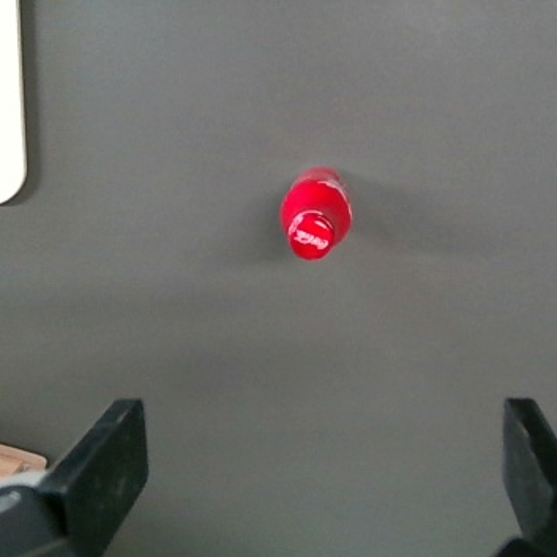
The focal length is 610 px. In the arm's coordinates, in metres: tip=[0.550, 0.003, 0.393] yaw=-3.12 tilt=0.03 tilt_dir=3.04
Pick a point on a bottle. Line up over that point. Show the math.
Bottle: at (314, 215)
Spot straight below the gripper: (330, 235)
Offset right in the image: about -0.011 m
Offset up in the image: about 0.011 m
Image right, in the arm's axes = (cos(yaw), sin(yaw)) = (cos(-3.12), sin(-3.12)) = (-1.000, -0.022)
Image up, in the arm's axes = (-sin(yaw), cos(yaw)) = (0.022, -1.000)
Move = offset right * image right + offset up * image up = -0.011 * (-1.000, -0.022) + 0.011 * (0.022, -1.000) = (0.011, -0.011) m
Goal = tip + move = (0.550, 0.003) + (0.011, -0.011) = (0.561, -0.008) m
Distance to move = sqrt(0.011^2 + (-0.011)^2) = 0.016 m
Lined up already (within 0.02 m)? 0.016 < 0.02, so yes
